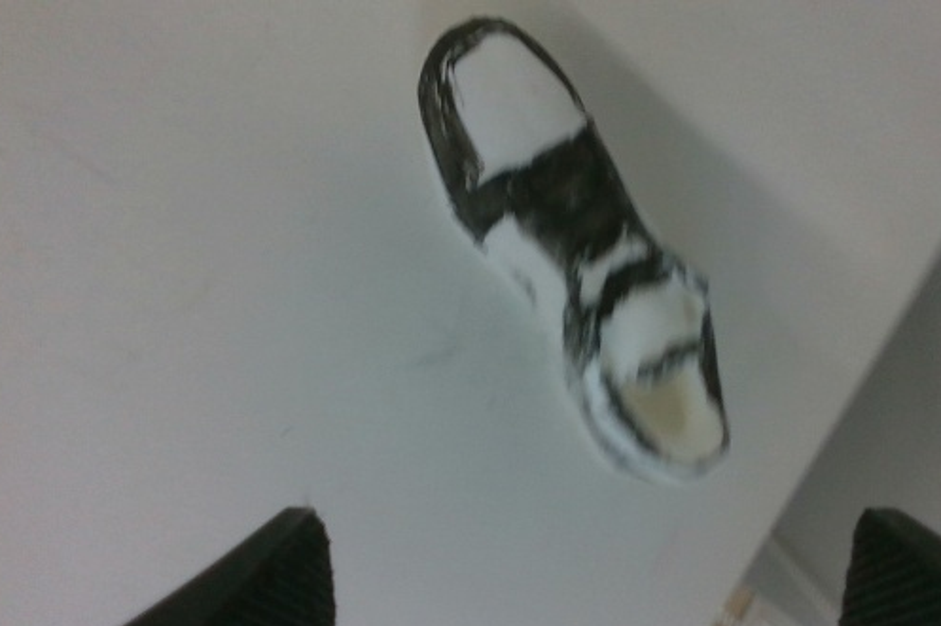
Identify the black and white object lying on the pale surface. It looks like a small model of a shoe with black and white markings.
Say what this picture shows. A black and white shoe-shaped object lies on a pale surface, with two dark gripper fingers visible at the bottom of the view.
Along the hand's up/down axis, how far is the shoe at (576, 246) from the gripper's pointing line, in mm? up: 13
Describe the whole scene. A slightly blurry view shows a plain whitish surface with a black and white shoe-shaped object lying diagonally on it. Two dark, ridged gripper fingers reach in from the bottom corners. Past the surface's edge on the right is a greyish area, with a small tan item near the bottom.
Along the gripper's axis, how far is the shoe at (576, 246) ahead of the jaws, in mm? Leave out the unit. 140
